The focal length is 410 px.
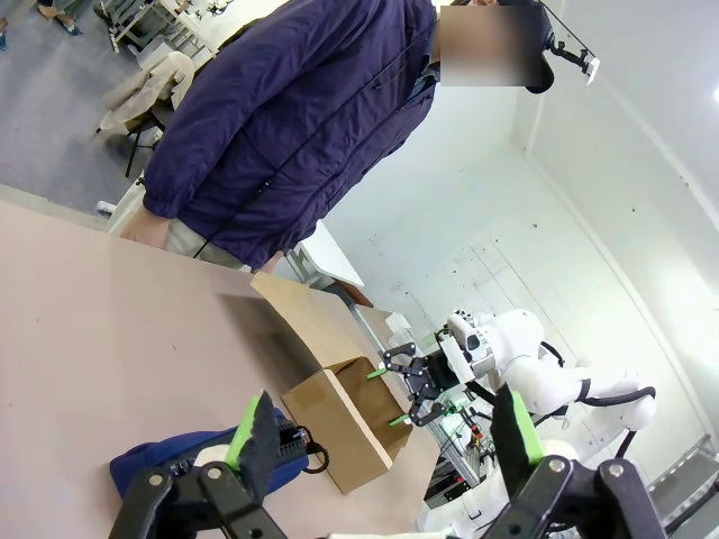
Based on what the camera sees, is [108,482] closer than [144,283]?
Yes

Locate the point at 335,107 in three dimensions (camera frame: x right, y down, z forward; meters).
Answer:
(-0.041, -0.286, 0.652)

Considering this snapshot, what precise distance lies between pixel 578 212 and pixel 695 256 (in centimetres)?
136.2

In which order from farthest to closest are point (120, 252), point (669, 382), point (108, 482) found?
point (669, 382)
point (120, 252)
point (108, 482)

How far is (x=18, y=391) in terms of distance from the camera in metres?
0.230

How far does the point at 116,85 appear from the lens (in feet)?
8.104

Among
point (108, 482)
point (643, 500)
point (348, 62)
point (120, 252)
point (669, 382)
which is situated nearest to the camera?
point (643, 500)

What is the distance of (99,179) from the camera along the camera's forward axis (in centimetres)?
173.9

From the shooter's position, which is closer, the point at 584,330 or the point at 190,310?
the point at 190,310

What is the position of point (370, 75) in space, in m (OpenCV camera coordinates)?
(0.018, -0.343, 0.642)

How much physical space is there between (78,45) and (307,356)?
3131 millimetres

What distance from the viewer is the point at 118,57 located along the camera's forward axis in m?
2.793

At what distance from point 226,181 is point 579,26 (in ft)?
6.926

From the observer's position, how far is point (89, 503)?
227 millimetres

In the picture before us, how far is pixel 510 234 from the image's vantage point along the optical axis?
3.423 meters

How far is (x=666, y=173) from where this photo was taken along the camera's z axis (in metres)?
1.850

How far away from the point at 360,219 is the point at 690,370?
3.329 meters

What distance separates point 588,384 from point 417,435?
0.517 metres

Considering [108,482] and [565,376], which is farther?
[565,376]

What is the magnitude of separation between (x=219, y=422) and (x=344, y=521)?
237 mm

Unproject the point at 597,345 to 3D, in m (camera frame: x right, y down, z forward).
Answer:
(2.085, 0.609, 3.129)

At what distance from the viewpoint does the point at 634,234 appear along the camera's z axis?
2628 mm

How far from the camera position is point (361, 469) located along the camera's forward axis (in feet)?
1.821
